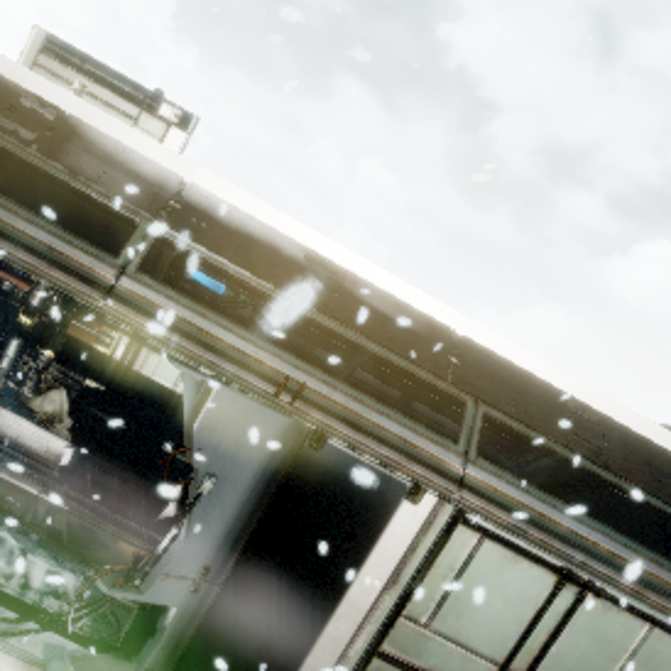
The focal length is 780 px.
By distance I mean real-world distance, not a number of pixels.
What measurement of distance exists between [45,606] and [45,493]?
14.7 feet

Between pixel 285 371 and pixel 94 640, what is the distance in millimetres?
3044

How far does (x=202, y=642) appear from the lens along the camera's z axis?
674cm

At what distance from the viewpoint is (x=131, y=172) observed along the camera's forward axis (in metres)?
8.74

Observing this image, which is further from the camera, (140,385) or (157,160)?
(140,385)

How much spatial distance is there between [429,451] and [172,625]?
2.83 m

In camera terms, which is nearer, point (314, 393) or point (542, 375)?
point (314, 393)

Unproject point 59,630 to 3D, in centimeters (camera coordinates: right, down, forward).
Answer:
(-246, 266, 644)

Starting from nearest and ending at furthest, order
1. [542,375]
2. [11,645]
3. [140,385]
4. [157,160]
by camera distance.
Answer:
[11,645]
[157,160]
[542,375]
[140,385]

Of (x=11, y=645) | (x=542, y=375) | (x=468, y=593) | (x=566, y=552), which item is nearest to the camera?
(x=11, y=645)

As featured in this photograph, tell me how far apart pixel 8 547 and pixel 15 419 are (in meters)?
5.93

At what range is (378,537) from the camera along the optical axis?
697 cm

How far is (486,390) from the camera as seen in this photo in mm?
9306

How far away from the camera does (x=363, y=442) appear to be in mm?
7101

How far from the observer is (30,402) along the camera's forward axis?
1355 centimetres

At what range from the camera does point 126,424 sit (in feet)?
47.9

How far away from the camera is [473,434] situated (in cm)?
782

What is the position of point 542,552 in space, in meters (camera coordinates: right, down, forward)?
(1.77, 1.95, 7.15)

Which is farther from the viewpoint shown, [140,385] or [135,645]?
[140,385]

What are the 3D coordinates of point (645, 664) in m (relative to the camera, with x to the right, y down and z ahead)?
(2.73, 3.01, 7.32)

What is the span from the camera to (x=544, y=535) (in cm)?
749

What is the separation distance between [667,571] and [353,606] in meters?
3.11

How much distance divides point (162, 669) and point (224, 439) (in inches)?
91.4
